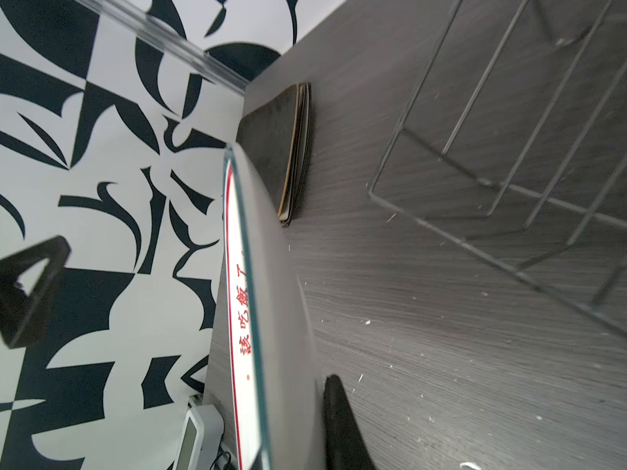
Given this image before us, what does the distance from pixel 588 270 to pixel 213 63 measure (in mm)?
744

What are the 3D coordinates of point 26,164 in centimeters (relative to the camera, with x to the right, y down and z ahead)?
(-48.4, -11.2, 44.1)

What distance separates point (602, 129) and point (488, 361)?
176mm

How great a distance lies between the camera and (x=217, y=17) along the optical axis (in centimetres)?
52.8

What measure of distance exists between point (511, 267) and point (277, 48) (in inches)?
23.53

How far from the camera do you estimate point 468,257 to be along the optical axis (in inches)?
9.16

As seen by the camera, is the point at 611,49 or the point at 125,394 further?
the point at 125,394

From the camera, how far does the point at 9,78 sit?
1.414ft

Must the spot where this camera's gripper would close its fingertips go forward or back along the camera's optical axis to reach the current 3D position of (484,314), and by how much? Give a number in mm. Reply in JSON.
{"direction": "forward", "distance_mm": 124}

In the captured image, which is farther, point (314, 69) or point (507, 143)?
point (314, 69)

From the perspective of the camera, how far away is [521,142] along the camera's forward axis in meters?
0.218

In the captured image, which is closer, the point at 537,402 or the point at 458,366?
the point at 537,402

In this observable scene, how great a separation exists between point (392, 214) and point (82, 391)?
24.61 inches

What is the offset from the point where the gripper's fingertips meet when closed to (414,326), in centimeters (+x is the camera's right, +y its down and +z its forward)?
(10.0, 3.3, 16.4)

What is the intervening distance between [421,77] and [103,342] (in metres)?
0.672

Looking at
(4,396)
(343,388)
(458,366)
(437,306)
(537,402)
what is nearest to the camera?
(343,388)

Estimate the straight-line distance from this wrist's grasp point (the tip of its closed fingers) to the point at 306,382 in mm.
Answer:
29

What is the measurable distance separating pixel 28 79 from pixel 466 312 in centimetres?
72.3

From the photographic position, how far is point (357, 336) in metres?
0.304

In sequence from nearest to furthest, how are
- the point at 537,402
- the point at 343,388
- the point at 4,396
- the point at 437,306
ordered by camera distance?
the point at 343,388, the point at 537,402, the point at 437,306, the point at 4,396

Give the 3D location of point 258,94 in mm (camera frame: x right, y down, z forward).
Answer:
(-124, -296, 598)

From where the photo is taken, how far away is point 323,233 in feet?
1.221

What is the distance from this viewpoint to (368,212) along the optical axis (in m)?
0.321

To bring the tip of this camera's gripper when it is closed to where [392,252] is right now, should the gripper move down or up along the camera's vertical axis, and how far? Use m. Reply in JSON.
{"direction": "up", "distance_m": 0.033}

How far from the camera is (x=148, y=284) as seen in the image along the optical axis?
22.07 inches

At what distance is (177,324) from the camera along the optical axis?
59.8 centimetres

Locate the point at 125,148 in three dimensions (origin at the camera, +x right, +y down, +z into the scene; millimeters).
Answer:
(-384, -166, 537)
